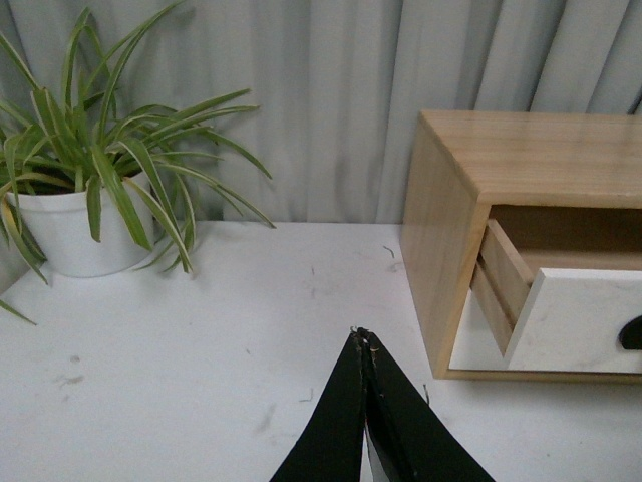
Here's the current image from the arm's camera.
> So how far is the drawer at (577, 316) from the potted plant at (70, 226)? [cm] Round it.
52
> How far off is the spot at pixel (361, 382) from the cabinet at (441, 212)? [cm] Round it.
34
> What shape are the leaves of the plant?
Long, narrow and arching
> At what distance from the camera does the spot at pixel (69, 41) appear? [cm] Round it.
50
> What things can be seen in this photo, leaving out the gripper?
A potted plant, a wooden cabinet with a drawer, a curtain and a white tabletop
> quick check: the drawer at (577, 316) or the spot at pixel (246, 305) closer to cam?
drawer at (577, 316)
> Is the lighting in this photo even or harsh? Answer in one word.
Even
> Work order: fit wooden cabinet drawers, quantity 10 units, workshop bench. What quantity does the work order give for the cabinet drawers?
10 units
